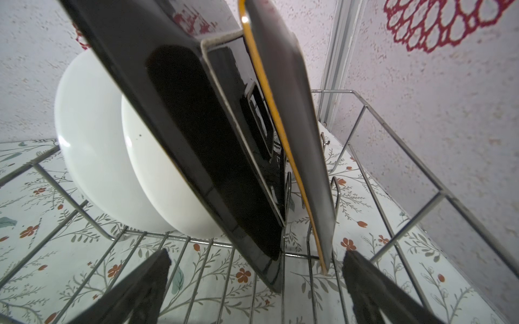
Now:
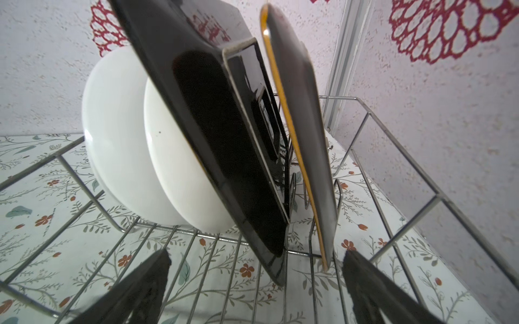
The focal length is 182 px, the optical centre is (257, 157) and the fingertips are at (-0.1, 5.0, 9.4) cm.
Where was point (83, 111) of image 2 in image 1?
[56, 116]
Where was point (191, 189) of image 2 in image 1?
[176, 195]
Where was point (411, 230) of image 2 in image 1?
[413, 227]
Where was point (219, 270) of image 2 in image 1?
[214, 276]
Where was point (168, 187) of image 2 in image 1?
[152, 194]
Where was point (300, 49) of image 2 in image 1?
[290, 40]
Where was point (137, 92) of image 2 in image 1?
[115, 93]
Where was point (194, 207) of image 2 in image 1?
[181, 213]
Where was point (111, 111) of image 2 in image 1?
[85, 114]
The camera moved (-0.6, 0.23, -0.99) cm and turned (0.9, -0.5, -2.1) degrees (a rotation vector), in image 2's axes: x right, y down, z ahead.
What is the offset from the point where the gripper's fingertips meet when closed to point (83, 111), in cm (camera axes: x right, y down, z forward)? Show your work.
In image 1: (56, 116)
Lens distortion: small
With the camera's turn undone = (56, 116) rotated by (-0.9, 0.5, 2.1) degrees = (62, 112)
Disparity in x = 62 - 83 = -21 px
Pixels from centre = 62 - 257 = -195 px
Depth = (focal length * move right - pixels from centre * move ahead) / disparity = (182 * (-0.6) - (-195) * (-0.99)) / (-21) = (-109.2 - 193.05) / (-21) = -302.25 / (-21) = 14.4 cm
Right of the camera ≈ -13.9 cm
Down from the camera ≈ -3.4 cm
Offset = (right, down, depth) - fingertips = (-13.9, -3.4, 14.4) - (-0.1, 5.0, 9.4) = (-13.8, -8.4, 5.0) cm
Between the fingers? no
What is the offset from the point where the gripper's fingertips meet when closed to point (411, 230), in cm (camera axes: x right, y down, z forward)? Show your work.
In image 1: (413, 227)
Lens distortion: small
With the camera's turn undone = (413, 227) rotated by (-0.9, 0.5, 2.1) degrees = (414, 237)
Disparity in y = 237 - 230 = 7 px, too small to triangulate
Depth ≈ 24.4 cm
Right of the camera ≈ 20.7 cm
Down from the camera ≈ 9.2 cm
Offset = (right, down, depth) - fingertips = (20.7, 9.2, 24.4) - (-0.1, 5.0, 9.4) = (20.8, 4.2, 15.0) cm
Between the fingers? no
